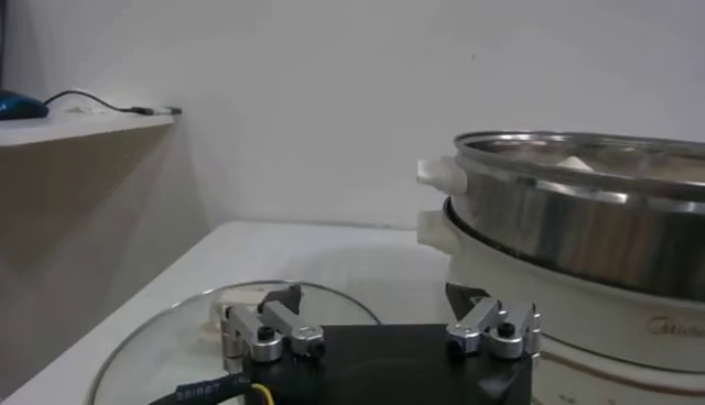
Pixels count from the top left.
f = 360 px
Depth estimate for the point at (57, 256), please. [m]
Around 0.848 m.
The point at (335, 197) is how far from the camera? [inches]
It's about 28.7 in away.
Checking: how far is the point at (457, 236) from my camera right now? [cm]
The point at (457, 236) sits about 33.0 cm away.
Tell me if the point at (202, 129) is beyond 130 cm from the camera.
Nope
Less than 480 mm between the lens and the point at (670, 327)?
Yep
